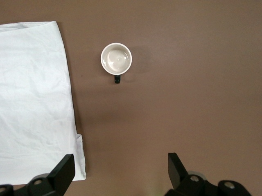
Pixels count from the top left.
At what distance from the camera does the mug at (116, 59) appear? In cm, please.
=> 55.0 cm.
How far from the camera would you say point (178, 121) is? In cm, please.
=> 58.9 cm.
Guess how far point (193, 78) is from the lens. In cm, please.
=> 55.9 cm.
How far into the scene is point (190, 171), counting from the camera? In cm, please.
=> 62.5 cm.
